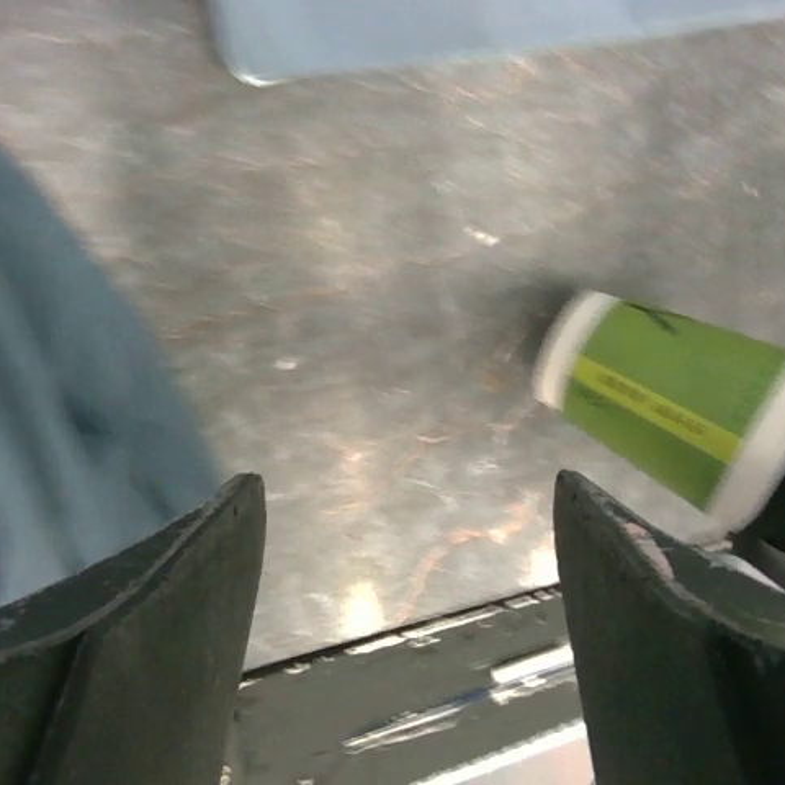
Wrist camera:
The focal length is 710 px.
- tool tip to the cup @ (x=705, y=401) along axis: 99 millimeters.
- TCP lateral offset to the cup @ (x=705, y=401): 121 millimeters to the right.
